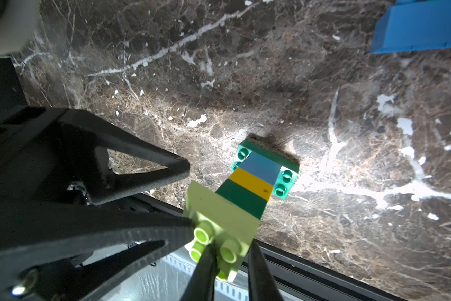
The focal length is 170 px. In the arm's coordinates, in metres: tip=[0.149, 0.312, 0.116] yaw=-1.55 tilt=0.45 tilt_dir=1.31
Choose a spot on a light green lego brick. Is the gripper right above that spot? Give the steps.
Light green lego brick: pixel (234, 224)
Where the gripper would land: (230, 249)
Error right in the image ~ 0.000 m
Error up in the image ~ 0.014 m
Image right, in the arm's axes = (cos(yaw), sin(yaw)) = (cos(-1.55), sin(-1.55)) = (0.021, -1.000)
Image up, in the arm's axes = (-sin(yaw), cos(yaw)) = (1.000, 0.021)
Move = error right * image right + error up * image up = 0.000 * (0.021, -1.000) + 0.014 * (1.000, 0.021) = (0.014, 0.000) m
New position = tip + move = (0.149, 0.312) + (0.014, 0.000) = (0.163, 0.312) m
Distance to move = sqrt(0.014**2 + 0.000**2) = 0.014 m
Lined up (within 0.02 m)? 0.014 < 0.02, so yes
